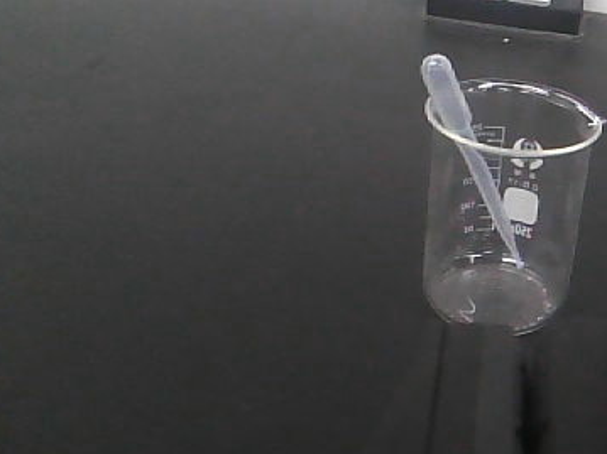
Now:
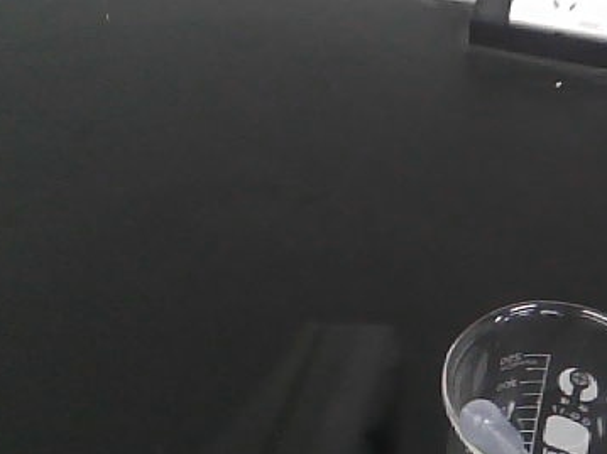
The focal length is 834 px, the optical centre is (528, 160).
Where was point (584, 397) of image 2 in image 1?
[532, 166]
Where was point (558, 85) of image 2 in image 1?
[506, 40]
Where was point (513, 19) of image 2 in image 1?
out of view
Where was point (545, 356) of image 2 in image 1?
[501, 128]
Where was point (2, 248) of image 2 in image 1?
[39, 129]
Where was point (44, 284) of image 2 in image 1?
[79, 150]
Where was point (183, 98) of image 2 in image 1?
[180, 44]
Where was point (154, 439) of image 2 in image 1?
[186, 234]
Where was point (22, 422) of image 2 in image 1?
[75, 225]
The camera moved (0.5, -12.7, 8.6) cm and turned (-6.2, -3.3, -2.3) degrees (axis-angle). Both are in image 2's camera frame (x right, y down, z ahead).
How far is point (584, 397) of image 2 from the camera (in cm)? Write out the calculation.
Match in image 1: (532, 166)
Lens distortion: small
Corrected for the turn = (532, 166) rotated by (6.2, 3.3, 2.3) degrees = (582, 77)
Disparity in y = 77 - 397 = -320 px
Pixels from centre = 77 - 160 = -83 px
Depth = (focal length * move down - pixels from centre * move ahead) / disparity = (834 * (-12.7) - (-83) * 8.6) / (-320) = (-10591.8 - (-713.8)) / (-320) = -9878 / (-320) = 30.9 cm
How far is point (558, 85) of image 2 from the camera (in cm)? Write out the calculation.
Match in image 1: (506, 40)
Lens distortion: small
Corrected for the turn = (506, 40) rotated by (6.2, 3.3, 2.3) degrees = (561, -54)
Disparity in y = -54 - 85 = -139 px
Pixels from centre = -54 - 160 = -214 px
Depth = (focal length * move down - pixels from centre * move ahead) / disparity = (834 * (-12.7) - (-214) * 8.6) / (-139) = (-10591.8 - (-1840.4)) / (-139) = -8751.4 / (-139) = 63.0 cm
